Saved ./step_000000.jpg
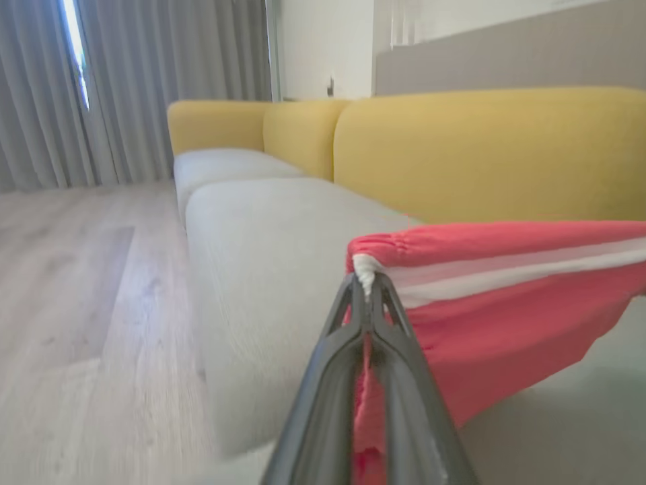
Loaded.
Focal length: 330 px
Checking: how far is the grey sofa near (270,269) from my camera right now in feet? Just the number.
1.9
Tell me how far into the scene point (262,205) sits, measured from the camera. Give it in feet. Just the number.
3.1
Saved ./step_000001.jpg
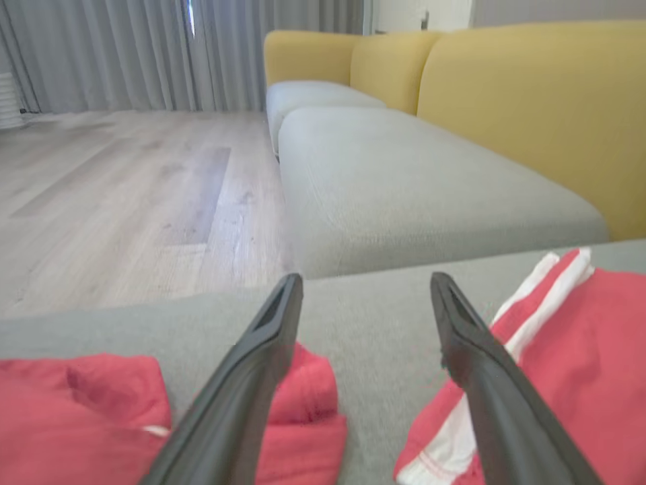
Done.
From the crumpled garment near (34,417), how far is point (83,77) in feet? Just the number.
12.0
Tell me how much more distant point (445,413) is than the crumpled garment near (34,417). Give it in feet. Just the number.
0.1
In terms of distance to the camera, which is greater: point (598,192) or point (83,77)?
point (83,77)
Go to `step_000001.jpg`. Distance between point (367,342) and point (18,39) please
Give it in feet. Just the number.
12.5
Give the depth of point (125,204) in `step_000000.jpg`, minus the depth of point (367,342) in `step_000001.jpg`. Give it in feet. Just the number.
7.0
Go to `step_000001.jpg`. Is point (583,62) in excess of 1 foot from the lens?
Yep
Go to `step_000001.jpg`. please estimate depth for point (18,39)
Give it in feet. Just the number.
8.9
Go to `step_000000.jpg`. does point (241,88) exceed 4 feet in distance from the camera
Yep
